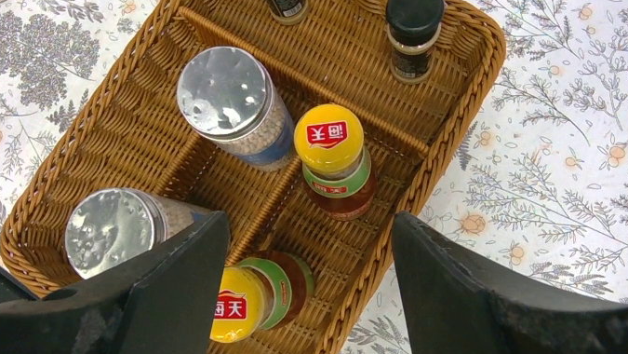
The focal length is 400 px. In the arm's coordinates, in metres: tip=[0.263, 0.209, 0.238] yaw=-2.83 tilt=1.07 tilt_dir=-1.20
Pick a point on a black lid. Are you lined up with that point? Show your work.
Black lid: at (417, 4)
Spot straight below the gripper: (338, 235)
Gap right in the image ≈ 0.064 m
Gap up in the image ≈ 0.157 m
Image right, in the arm's axes = (cos(yaw), sin(yaw)) = (cos(-2.83), sin(-2.83)) = (-0.952, -0.307)
Image up, in the arm's axes = (-sin(yaw), cos(yaw)) = (0.307, -0.952)
Move = gap right × image right + gap up × image up = 0.064 × (-0.952, -0.307) + 0.157 × (0.307, -0.952) = (-0.013, -0.169) m
Target = tip + move = (0.263, 0.209) + (-0.013, -0.169) = (0.250, 0.040) m
Length of the move = √((-0.013)² + (-0.169)²) = 0.169 m
Lined up (within 0.02 m)? 0.169 ≥ 0.02, so no
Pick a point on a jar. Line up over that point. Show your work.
Jar: at (233, 109)
Spot straight below the gripper: (338, 235)
Gap right in the image ≈ -0.054 m
Gap up in the image ≈ 0.070 m
Image right, in the arm's axes = (cos(yaw), sin(yaw)) = (cos(-2.83), sin(-2.83)) = (-0.952, -0.307)
Image up, in the arm's axes = (-sin(yaw), cos(yaw)) = (0.307, -0.952)
Move = gap right × image right + gap up × image up = -0.054 × (-0.952, -0.307) + 0.070 × (0.307, -0.952) = (0.073, -0.050) m
Target = tip + move = (0.263, 0.209) + (0.073, -0.050) = (0.336, 0.159) m
Length of the move = √(0.073² + (-0.050)²) = 0.088 m
Lined up before the move (within 0.02 m)? 0.088 ≥ 0.02, so no
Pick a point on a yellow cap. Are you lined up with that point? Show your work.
Yellow cap: at (329, 129)
Spot straight below the gripper: (338, 235)
Gap right in the image ≈ 0.006 m, ignoring height (the point only appears left of the landing spot because of the viewpoint)
Gap up in the image ≈ 0.043 m
Image right, in the arm's axes = (cos(yaw), sin(yaw)) = (cos(-2.83), sin(-2.83)) = (-0.952, -0.307)
Image up, in the arm's axes = (-sin(yaw), cos(yaw)) = (0.307, -0.952)
Move = gap right × image right + gap up × image up = 0.006 × (-0.952, -0.307) + 0.043 × (0.307, -0.952) = (0.007, -0.043) m
Target = tip + move = (0.263, 0.209) + (0.007, -0.043) = (0.270, 0.166) m
Length of the move = √(0.007² + (-0.043)²) = 0.044 m
Lined up (within 0.02 m)? 0.044 ≥ 0.02, so no
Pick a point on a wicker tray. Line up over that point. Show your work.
Wicker tray: at (129, 144)
Spot straight below the gripper: (338, 235)
Gap right in the image ≈ -0.208 m
Gap up in the image ≈ 0.091 m
Image right, in the arm's axes = (cos(yaw), sin(yaw)) = (cos(-2.83), sin(-2.83)) = (-0.952, -0.307)
Image up, in the arm's axes = (-sin(yaw), cos(yaw)) = (0.307, -0.952)
Move = gap right × image right + gap up × image up = -0.208 × (-0.952, -0.307) + 0.091 × (0.307, -0.952) = (0.226, -0.023) m
Target = tip + move = (0.263, 0.209) + (0.226, -0.023) = (0.489, 0.186) m
Length of the move = √(0.226² + (-0.023)²) = 0.227 m
Lined up before the move (within 0.02 m)? 0.227 ≥ 0.02, so no
